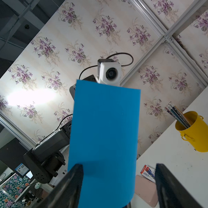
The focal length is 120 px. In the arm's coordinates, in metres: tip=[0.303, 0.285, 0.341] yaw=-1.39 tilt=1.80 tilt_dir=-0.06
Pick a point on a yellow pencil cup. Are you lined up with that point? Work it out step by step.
Yellow pencil cup: at (197, 132)
Spot straight below the gripper: (117, 169)
Error right in the image ≈ 0.134 m
Error up in the image ≈ 0.307 m
Image right, in the arm's axes = (cos(yaw), sin(yaw)) = (cos(-1.39), sin(-1.39)) = (0.180, -0.984)
Image up, in the arm's axes = (-sin(yaw), cos(yaw)) = (0.984, 0.180)
Move = error right × image right + error up × image up = 0.134 × (0.180, -0.984) + 0.307 × (0.984, 0.180) = (0.326, -0.077) m
Target = tip + move = (0.303, 0.285) + (0.326, -0.077) = (0.629, 0.208) m
Distance to move = √(0.326² + (-0.077)²) = 0.335 m
Lined up (within 0.02 m)? 0.335 ≥ 0.02, so no
